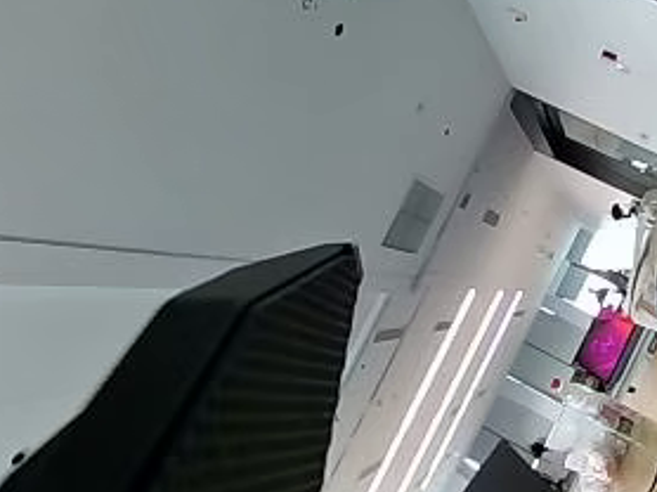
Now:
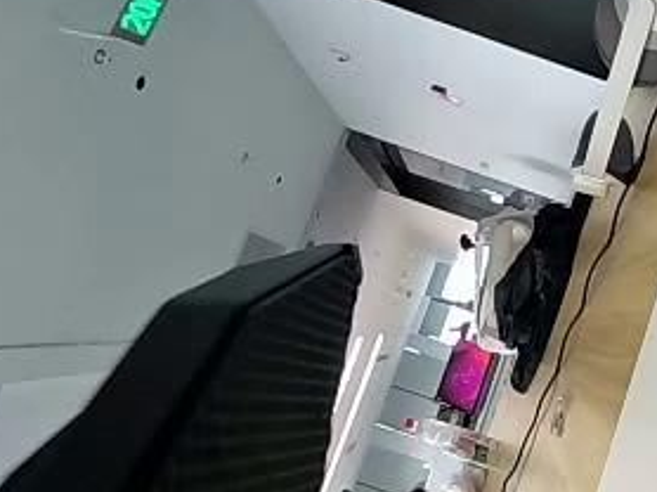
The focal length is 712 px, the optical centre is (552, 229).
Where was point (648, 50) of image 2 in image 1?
out of view
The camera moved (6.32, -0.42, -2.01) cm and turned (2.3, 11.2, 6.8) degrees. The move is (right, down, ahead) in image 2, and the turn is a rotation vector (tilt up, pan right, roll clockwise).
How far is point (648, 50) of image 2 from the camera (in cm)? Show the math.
In image 1: out of view, so can't triangulate
Estimated depth ~ 69.9 cm
